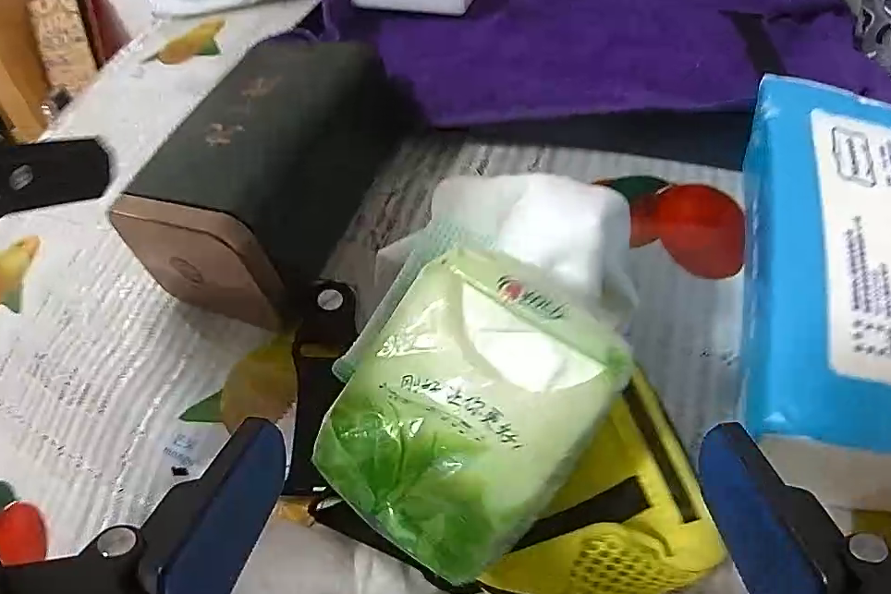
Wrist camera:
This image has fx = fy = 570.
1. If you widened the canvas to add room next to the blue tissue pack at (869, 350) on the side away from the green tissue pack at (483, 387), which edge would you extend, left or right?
Right
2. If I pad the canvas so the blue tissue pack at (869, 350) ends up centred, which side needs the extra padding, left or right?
Right
